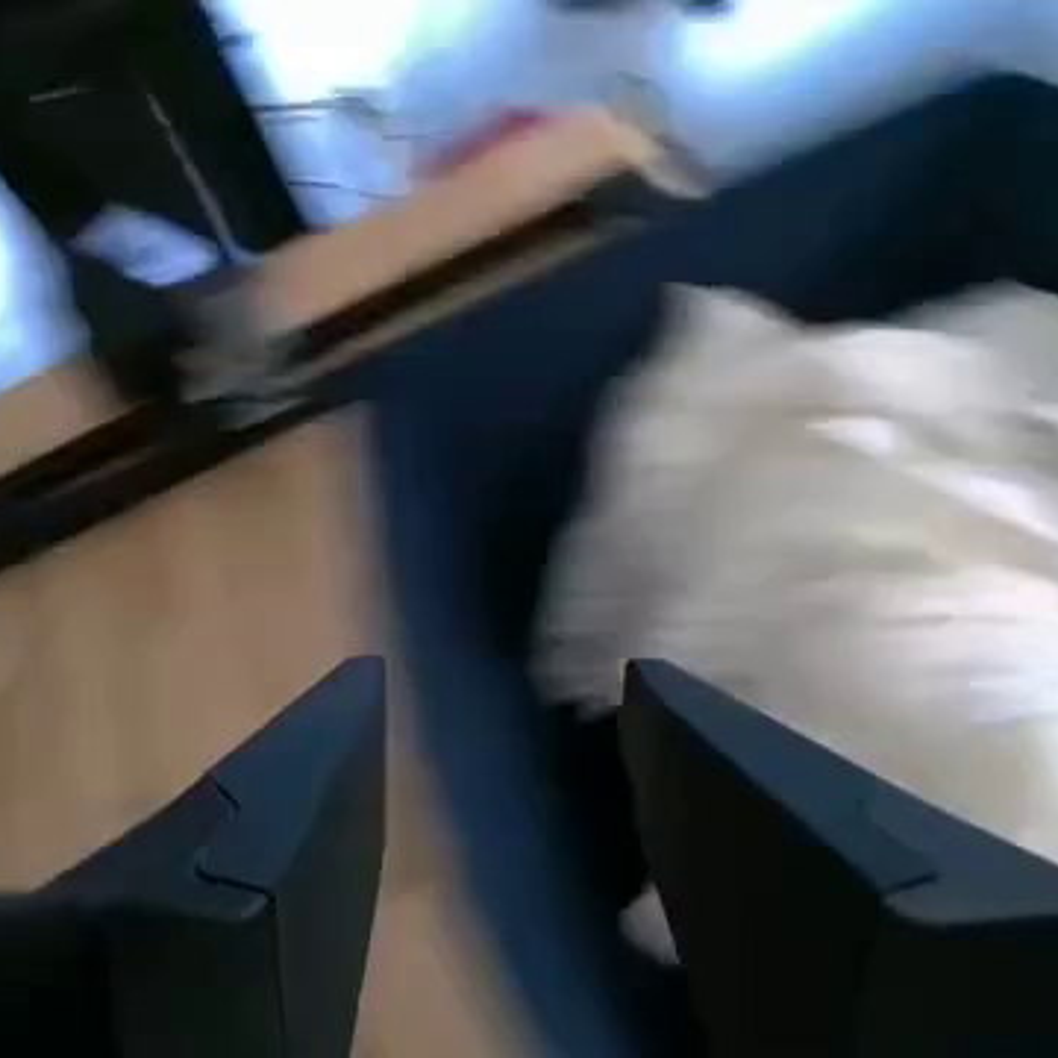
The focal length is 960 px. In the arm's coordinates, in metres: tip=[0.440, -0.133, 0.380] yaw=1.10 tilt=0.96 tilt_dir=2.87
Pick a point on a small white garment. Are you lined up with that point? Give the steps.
Small white garment: pixel (912, 530)
Spot straight below the gripper: (689, 1030)
Error right in the picture ≈ 0.087 m
Error up in the picture ≈ 0.099 m
Picture right, in the arm's axes = (cos(yaw), sin(yaw)) = (cos(1.10), sin(1.10)) = (0.454, 0.891)
Picture up, in the arm's axes = (-sin(yaw), cos(yaw)) = (-0.891, 0.454)
Move = error right × picture right + error up × picture up = 0.087 × (0.454, 0.891) + 0.099 × (-0.891, 0.454) = (-0.049, 0.122) m
Goal = tip + move = (0.440, -0.133) + (-0.049, 0.122) = (0.391, -0.011) m
Length of the move = √((-0.049)² + 0.122²) = 0.131 m
Lined up (within 0.02 m)? 0.131 ≥ 0.02, so no
